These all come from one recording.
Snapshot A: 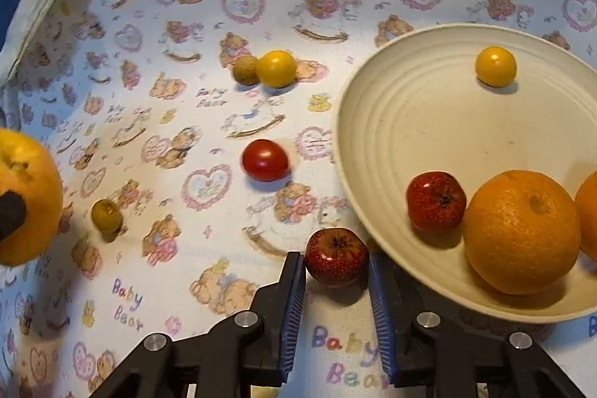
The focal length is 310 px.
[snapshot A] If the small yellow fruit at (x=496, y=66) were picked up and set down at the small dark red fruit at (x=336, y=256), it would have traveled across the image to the left.
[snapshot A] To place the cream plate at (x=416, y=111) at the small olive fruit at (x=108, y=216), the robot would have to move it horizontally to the left in the image.
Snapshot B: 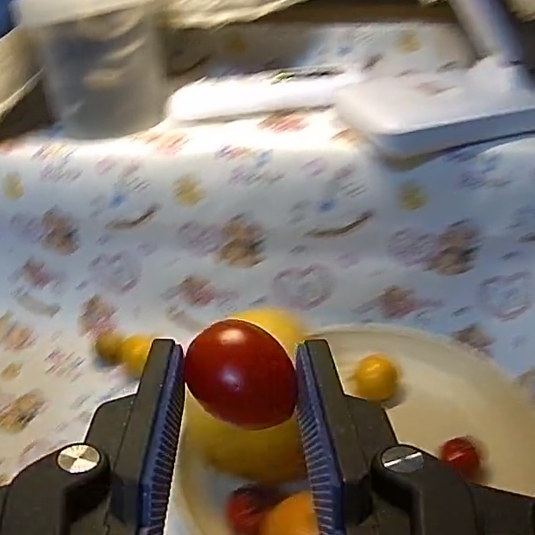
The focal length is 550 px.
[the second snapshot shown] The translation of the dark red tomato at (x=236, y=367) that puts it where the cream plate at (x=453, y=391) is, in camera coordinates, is 128 millimeters right, 71 millimeters down and 178 millimeters forward.
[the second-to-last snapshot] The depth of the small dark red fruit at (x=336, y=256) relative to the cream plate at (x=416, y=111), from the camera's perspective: closer.
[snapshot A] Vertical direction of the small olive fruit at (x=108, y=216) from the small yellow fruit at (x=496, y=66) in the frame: down
